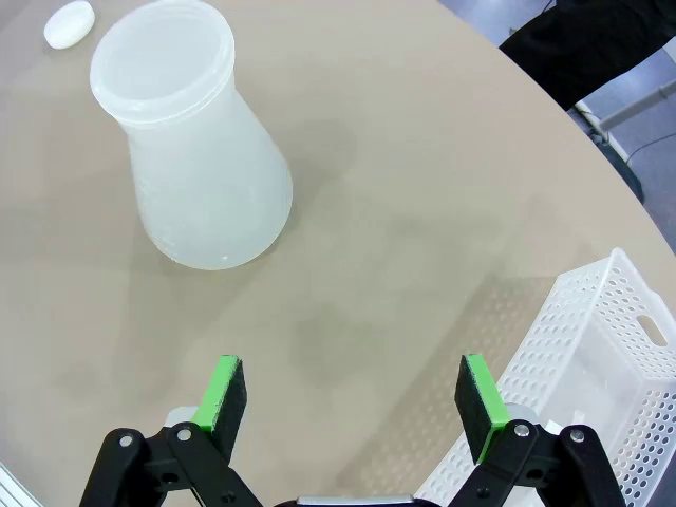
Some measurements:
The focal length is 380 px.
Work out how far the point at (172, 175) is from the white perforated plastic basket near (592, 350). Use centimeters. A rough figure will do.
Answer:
~36 centimetres.
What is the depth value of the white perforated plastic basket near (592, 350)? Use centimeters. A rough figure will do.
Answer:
~30 centimetres.
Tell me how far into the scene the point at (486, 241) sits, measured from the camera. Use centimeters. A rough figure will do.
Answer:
~29 centimetres.
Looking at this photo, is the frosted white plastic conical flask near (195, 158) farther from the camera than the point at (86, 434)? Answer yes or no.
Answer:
No.
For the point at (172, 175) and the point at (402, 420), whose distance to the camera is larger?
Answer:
The point at (402, 420).
